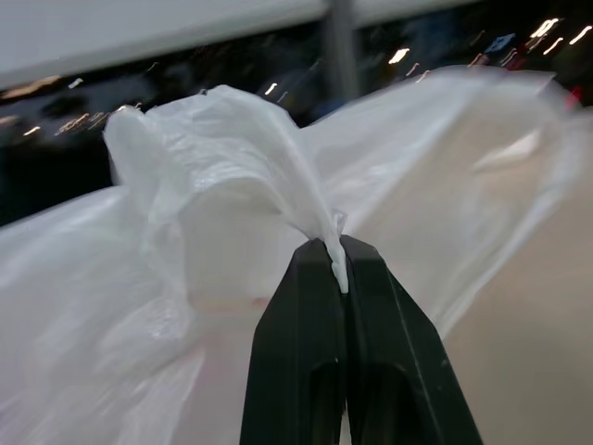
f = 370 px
What's the length of the vector from pixel (308, 263) to pixel (316, 264)? Give it in centimetres.
Answer: 0.2
What's the length of the vector from pixel (225, 147) to pixel (170, 152)? Give it in centimetres.
Answer: 1.8
What's the length of the vector from pixel (262, 327) to pixel (333, 88)? Give it in centimetres.
Answer: 95.4
the depth at pixel (225, 147)? Give it in centimetres.
Answer: 11.1
Who is nearer to the camera, pixel (296, 281) or pixel (170, 152)?
Answer: pixel (296, 281)
does pixel (308, 263) sit closer to the lens than pixel (333, 88) does
Reply YES or NO.
Answer: YES
How far from the camera would you say pixel (262, 327) is? Give it in centimetres.
Answer: 6.9
what is distance of pixel (316, 264) to the camera
Give it in centimetres.
Answer: 7.9
